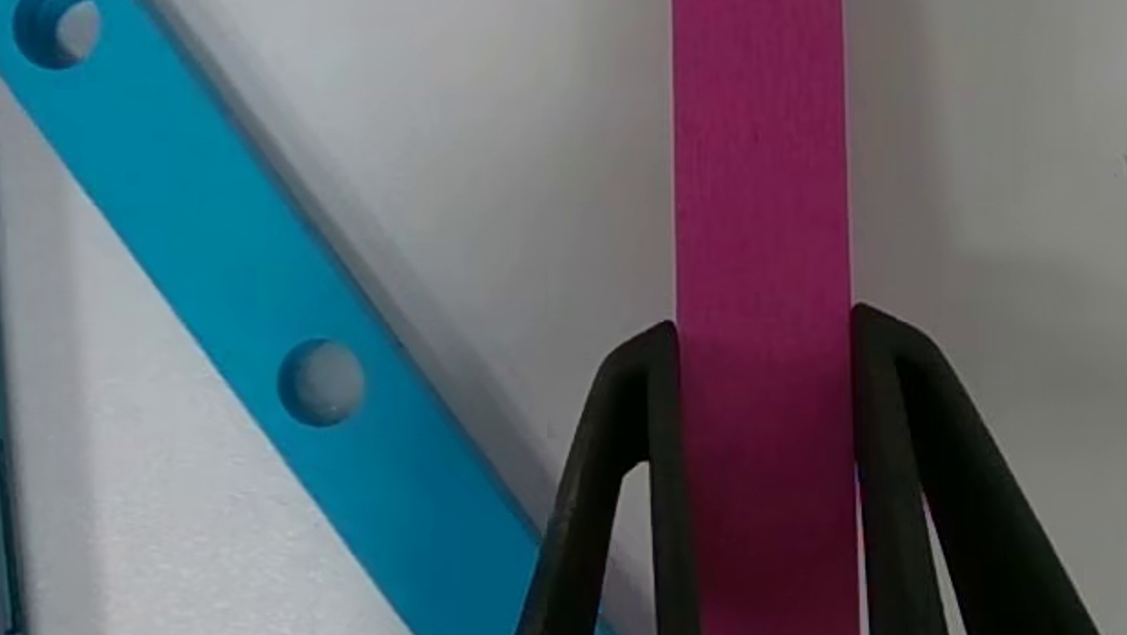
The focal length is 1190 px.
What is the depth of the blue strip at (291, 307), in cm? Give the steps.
True size: about 1.9 cm
Edge pixels: (215, 364), (349, 265)
Apparent size = sqrt((349 - 215)^2 + (364 - 265)^2) = 167 px
Distance = focal length * true size / apparent size = 1190 * 1.9 / 167 = 13.5 cm
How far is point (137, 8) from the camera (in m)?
0.134
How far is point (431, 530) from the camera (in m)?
0.134
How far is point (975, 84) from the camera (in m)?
0.133
